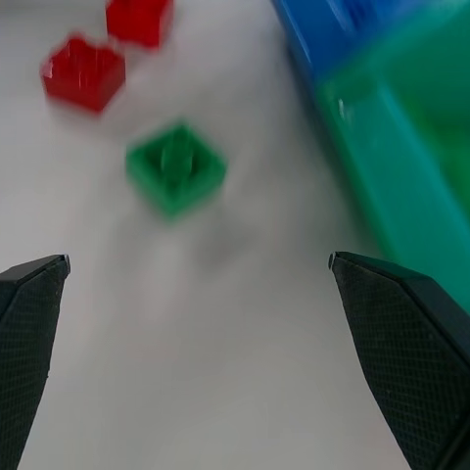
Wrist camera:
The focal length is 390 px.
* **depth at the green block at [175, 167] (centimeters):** 18.9
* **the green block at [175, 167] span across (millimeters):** 41
